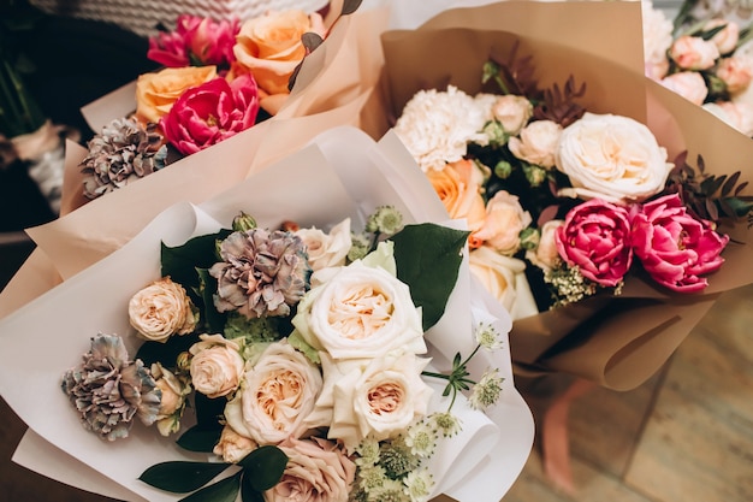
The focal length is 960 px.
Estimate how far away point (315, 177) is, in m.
0.73
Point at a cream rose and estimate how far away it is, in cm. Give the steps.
Location: (360, 314)
Edge pixels: (298, 311), (420, 319)
Span in the image = sqrt((420 - 298)**2 + (319 - 311)**2) = 122 px
Actual span ~ 8.4 cm
Distance = focal length * actual span / span in the image = 960 * 8.4 / 122 = 66.1 cm
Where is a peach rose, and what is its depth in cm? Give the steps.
Location: (274, 47)
Edge pixels: (254, 77), (302, 11)
Span in the image = sqrt((302 - 254)**2 + (77 - 11)**2) = 82 px
Actual span ~ 7.0 cm
Distance = focal length * actual span / span in the image = 960 * 7.0 / 82 = 82.0 cm
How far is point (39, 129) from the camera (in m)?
1.09
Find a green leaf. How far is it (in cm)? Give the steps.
Location: (430, 265)
Edge pixels: (427, 223), (431, 326)
Span in the image = sqrt((431 - 427)**2 + (326 - 223)**2) = 103 px
Actual span ~ 7.6 cm
Distance = focal length * actual span / span in the image = 960 * 7.6 / 103 = 70.8 cm
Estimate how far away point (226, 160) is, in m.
0.74
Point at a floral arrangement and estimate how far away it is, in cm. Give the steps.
Location: (565, 190)
Edge pixels: (397, 120), (722, 260)
Span in the image = sqrt((722 - 397)**2 + (260 - 120)**2) = 354 px
Actual span ~ 29.3 cm
Distance = focal length * actual span / span in the image = 960 * 29.3 / 354 = 79.5 cm
